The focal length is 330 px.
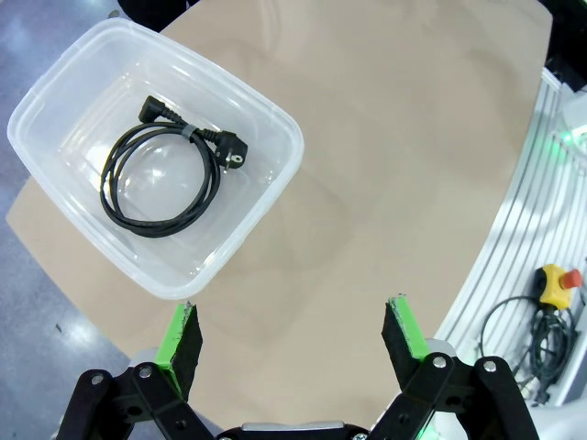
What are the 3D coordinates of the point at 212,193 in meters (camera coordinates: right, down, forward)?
(-0.092, -0.036, 0.369)

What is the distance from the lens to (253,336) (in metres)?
0.374

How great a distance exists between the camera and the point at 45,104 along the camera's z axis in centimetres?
32.1

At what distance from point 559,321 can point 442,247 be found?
437mm

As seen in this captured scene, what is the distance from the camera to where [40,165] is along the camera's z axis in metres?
0.297

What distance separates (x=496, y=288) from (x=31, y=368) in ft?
5.835

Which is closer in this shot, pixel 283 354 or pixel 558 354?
pixel 283 354

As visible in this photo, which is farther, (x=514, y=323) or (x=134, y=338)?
(x=514, y=323)

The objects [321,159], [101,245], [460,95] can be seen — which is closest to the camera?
[101,245]

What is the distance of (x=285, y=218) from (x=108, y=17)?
77.31 inches

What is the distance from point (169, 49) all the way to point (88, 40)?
0.417 ft

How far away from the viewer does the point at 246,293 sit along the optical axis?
1.258ft

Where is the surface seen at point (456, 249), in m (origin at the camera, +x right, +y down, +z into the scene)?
(0.223, 0.033, 0.417)

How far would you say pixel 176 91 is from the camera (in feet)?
1.296

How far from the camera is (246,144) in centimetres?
39.9

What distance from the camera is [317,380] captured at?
0.370 m

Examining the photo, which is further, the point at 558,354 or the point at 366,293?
the point at 558,354

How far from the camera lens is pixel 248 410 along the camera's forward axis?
0.355 m

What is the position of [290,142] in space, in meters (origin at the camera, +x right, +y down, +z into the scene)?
(-0.003, -0.079, 0.309)

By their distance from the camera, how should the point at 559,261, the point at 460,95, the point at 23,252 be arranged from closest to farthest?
the point at 460,95 < the point at 559,261 < the point at 23,252

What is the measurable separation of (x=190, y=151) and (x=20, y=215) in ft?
0.930

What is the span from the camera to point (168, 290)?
265mm

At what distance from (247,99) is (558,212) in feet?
2.454
